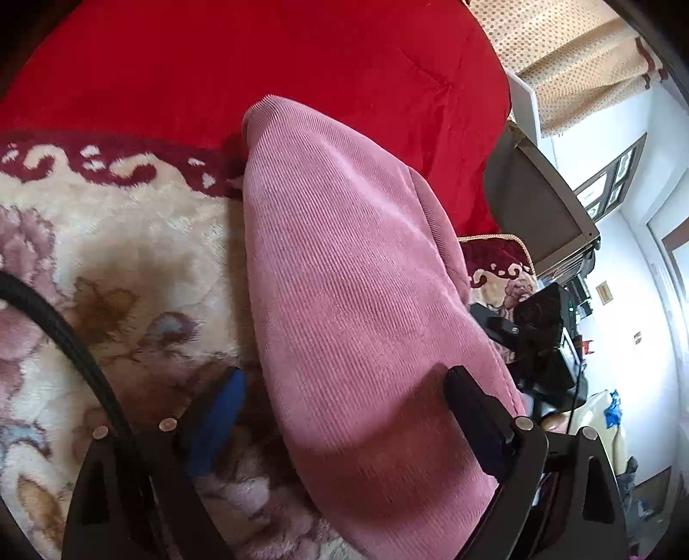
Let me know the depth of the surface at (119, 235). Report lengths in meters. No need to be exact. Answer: From the lens, the surface at (119, 235) is about 0.11 meters away.
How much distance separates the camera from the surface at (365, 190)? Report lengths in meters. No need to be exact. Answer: Looking through the camera, the surface at (365, 190) is about 0.16 meters away.
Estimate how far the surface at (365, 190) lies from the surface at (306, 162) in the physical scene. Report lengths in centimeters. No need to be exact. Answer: The distance separating the surface at (306, 162) and the surface at (365, 190) is roughly 4 centimeters.
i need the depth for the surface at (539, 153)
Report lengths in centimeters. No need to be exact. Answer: Looking through the camera, the surface at (539, 153) is about 65 centimeters away.
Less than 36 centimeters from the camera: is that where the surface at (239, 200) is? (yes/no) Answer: yes
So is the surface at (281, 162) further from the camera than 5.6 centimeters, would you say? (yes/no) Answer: yes
